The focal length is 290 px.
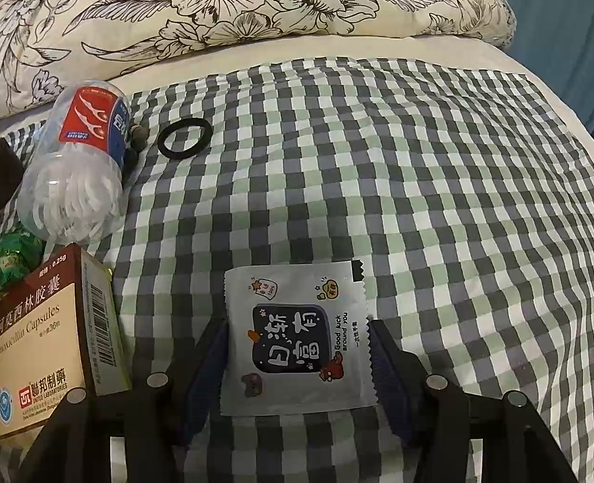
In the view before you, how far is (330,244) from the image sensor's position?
13.1 centimetres

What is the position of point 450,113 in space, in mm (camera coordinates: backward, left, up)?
(-180, -113, 96)

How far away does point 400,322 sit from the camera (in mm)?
115

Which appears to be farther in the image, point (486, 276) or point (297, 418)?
point (486, 276)

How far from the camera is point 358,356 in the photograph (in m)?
0.106

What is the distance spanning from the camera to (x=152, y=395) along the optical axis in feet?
0.207

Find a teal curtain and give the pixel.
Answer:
(590, 26)

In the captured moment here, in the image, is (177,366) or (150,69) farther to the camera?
(150,69)

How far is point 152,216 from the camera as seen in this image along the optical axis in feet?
0.479

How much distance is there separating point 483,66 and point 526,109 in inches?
5.18

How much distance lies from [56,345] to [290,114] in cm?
18.2

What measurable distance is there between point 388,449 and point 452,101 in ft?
0.764

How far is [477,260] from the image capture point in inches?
5.03

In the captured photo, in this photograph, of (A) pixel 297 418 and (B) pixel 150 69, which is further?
(B) pixel 150 69

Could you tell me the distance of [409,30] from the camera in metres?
0.289

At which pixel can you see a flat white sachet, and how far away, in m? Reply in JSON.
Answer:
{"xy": [297, 338], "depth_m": 0.109}

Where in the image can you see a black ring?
[184, 138]

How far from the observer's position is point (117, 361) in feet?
0.313

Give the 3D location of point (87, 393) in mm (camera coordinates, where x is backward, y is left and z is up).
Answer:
(-60, 61, -43)

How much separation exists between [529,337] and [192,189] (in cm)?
19.1
